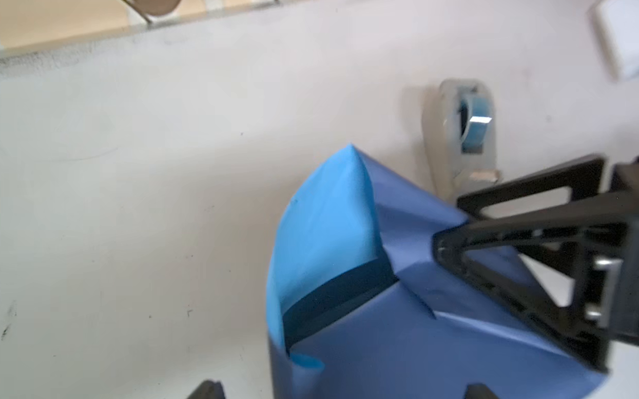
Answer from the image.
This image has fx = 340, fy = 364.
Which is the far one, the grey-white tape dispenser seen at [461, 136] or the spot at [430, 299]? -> The grey-white tape dispenser seen at [461, 136].
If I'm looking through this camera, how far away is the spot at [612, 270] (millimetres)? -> 120 millimetres.
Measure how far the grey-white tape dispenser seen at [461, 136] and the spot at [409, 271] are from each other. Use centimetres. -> 19.2 centimetres.
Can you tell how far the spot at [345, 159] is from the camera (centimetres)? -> 14.0 centimetres.
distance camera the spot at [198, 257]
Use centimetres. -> 29.6 centimetres.
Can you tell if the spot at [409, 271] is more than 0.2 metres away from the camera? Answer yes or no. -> No.
